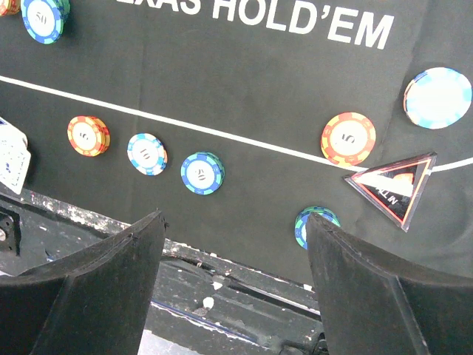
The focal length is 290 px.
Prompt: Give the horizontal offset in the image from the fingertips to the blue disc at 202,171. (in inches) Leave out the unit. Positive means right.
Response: -1.2

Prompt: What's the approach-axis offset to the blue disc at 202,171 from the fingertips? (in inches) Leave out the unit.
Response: 3.9

